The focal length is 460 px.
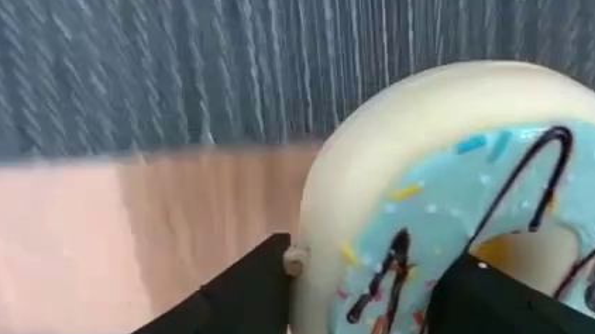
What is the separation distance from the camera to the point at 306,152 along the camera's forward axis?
138mm

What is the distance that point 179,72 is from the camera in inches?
5.25

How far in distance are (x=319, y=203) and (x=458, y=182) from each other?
0.03m

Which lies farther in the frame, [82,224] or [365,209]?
[82,224]

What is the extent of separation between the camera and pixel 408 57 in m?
0.13

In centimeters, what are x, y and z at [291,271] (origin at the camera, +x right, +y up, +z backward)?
(-0.1, -2.1, -9.1)

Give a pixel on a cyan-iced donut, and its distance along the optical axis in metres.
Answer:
[480, 229], 0.082 metres

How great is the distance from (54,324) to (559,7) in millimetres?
187

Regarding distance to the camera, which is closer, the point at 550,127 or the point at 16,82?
the point at 550,127

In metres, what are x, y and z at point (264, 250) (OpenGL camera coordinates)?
(-0.007, -0.017, -0.094)

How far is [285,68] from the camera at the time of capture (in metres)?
0.13

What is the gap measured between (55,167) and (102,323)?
5.5 cm

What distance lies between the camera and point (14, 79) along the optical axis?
135mm

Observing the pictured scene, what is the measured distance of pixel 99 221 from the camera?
147mm

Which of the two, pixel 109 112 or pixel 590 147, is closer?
pixel 590 147

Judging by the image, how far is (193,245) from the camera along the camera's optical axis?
0.484ft

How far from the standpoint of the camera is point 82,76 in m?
0.14

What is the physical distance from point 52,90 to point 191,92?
0.04m
